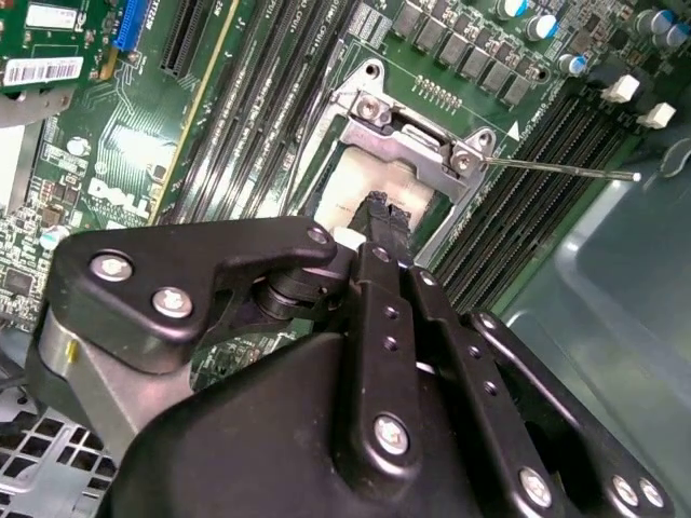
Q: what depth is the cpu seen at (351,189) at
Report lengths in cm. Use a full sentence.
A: The camera is separated from the cpu seen at (351,189) by 18.1 cm.
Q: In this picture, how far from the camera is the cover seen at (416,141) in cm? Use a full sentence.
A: The camera sees the cover seen at (416,141) at a depth of 17.2 cm.
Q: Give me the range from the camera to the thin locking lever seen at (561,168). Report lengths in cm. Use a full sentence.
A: Seen from the camera, the thin locking lever seen at (561,168) lies at a depth of 14.1 cm.
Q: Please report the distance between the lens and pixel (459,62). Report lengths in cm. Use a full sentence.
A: The estimated depth of pixel (459,62) from the camera is 16.5 cm.
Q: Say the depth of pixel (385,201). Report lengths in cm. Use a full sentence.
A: Looking through the camera, pixel (385,201) is about 16.9 cm away.
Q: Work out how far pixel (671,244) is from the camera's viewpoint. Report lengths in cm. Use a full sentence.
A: The camera sees pixel (671,244) at a depth of 15.8 cm.
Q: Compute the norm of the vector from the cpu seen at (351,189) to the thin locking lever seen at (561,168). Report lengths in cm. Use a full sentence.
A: The Euclidean distance from the cpu seen at (351,189) to the thin locking lever seen at (561,168) measures 8.0 cm.
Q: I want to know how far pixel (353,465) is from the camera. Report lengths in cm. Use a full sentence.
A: The distance between the lens and pixel (353,465) is 5.9 cm.
